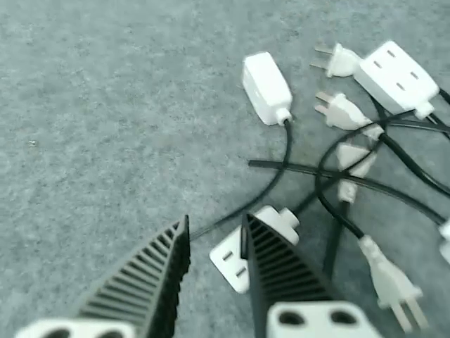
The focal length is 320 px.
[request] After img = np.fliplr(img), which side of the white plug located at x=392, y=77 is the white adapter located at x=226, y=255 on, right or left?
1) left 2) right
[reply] 2
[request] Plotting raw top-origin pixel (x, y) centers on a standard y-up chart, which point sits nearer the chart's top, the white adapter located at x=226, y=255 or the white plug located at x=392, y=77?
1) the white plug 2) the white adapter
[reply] 2
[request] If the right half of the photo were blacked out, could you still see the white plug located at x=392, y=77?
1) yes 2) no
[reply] 2
